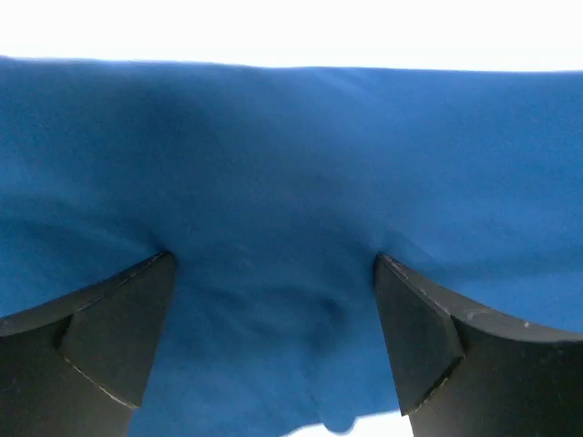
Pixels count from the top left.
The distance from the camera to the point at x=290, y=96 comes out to 12.8cm.
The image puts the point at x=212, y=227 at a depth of 14.3cm.
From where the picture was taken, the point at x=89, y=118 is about 12.1cm away.
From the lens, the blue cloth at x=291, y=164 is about 13.6cm away.
